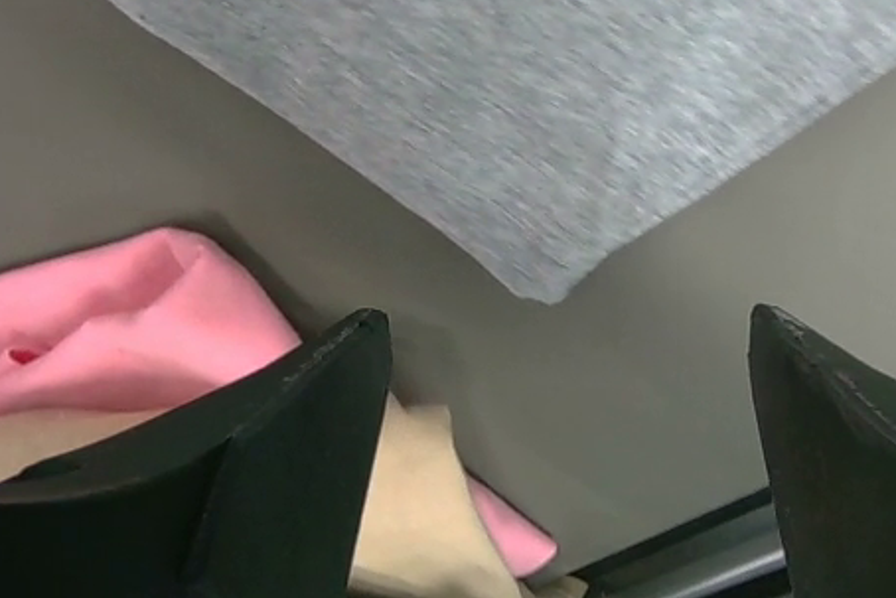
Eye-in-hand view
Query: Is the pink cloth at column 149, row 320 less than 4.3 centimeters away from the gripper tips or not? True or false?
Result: False
